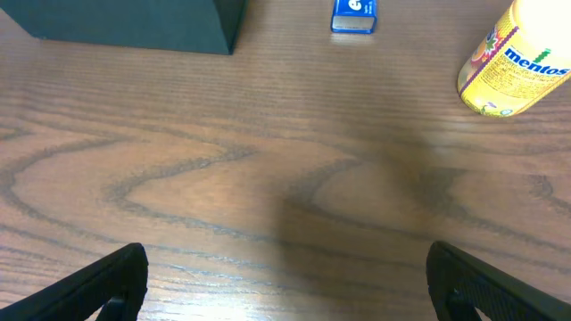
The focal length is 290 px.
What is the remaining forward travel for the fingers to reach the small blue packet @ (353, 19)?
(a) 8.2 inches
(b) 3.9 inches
(a)
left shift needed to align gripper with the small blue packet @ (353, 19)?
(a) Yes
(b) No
(b)
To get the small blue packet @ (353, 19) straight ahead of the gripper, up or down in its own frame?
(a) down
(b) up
(b)
